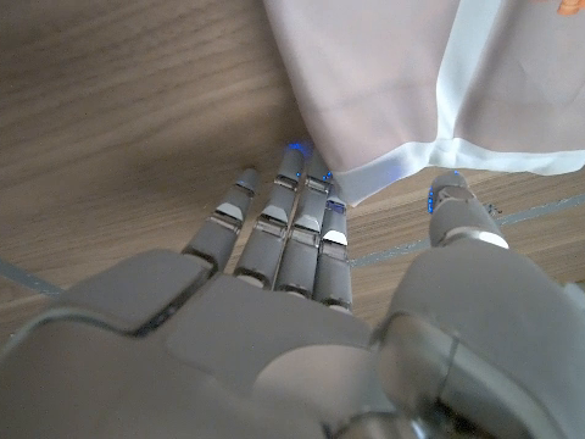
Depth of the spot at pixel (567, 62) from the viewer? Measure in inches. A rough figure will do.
It's 5 in away.
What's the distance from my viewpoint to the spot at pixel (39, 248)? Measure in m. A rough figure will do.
Maybe 0.22 m.
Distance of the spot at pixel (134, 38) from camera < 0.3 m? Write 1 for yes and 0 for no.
1
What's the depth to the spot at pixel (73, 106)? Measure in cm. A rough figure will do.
The depth is 15 cm.
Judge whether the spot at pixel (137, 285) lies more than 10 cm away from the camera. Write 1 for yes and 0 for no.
0
